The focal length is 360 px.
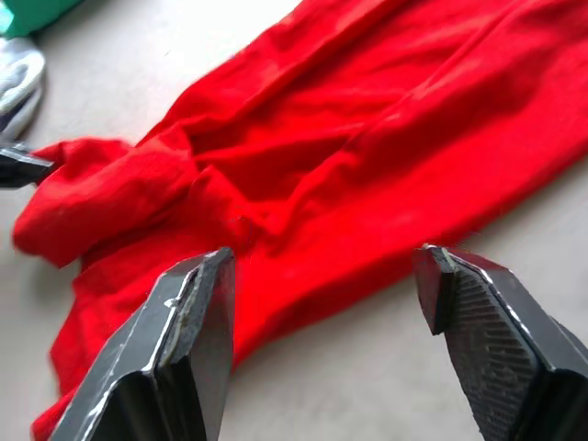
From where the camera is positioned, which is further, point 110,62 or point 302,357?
point 110,62

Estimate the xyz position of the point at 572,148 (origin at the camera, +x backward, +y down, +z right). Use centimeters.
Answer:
(-14.3, -2.9, 11.2)

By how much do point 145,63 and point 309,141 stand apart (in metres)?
0.166

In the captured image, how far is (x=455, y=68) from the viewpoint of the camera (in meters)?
0.158

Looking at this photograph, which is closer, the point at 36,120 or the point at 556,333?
the point at 556,333

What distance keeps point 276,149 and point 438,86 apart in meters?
0.086

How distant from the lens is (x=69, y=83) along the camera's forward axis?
313 millimetres

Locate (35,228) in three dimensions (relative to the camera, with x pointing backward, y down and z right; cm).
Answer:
(-22.8, 0.6, -16.6)

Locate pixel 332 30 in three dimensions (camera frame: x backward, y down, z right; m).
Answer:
(-0.198, -0.105, 0.021)

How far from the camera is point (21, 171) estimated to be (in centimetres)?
23.7

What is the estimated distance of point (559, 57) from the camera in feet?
0.518

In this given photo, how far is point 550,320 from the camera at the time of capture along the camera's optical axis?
0.064 meters

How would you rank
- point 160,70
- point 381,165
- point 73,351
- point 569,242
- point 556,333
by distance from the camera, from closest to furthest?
1. point 556,333
2. point 569,242
3. point 381,165
4. point 73,351
5. point 160,70

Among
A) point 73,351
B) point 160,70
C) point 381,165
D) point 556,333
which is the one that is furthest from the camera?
point 160,70

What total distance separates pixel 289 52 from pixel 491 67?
0.111 m

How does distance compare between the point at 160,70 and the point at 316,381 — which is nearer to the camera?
the point at 316,381

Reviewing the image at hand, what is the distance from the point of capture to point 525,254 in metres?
0.137

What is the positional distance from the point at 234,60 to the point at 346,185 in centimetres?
11.4

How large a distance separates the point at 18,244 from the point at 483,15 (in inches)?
11.59

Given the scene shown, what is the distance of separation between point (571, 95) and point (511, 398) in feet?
0.462

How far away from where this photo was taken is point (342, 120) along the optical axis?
0.647 ft

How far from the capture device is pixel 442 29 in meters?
0.179

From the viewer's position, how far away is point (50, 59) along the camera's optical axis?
342 mm
